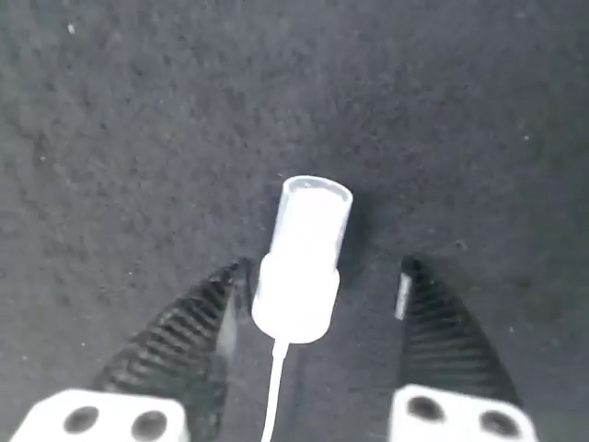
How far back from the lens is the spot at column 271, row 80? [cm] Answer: 10.2 centimeters.
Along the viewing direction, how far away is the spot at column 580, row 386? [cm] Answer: 14.1 centimeters.
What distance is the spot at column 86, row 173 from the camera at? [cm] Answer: 12.0 centimeters.
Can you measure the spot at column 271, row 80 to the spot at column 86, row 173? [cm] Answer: 6.0 centimeters.
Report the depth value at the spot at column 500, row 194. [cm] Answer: 11.1 centimeters.
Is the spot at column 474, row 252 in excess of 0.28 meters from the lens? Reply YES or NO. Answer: NO.
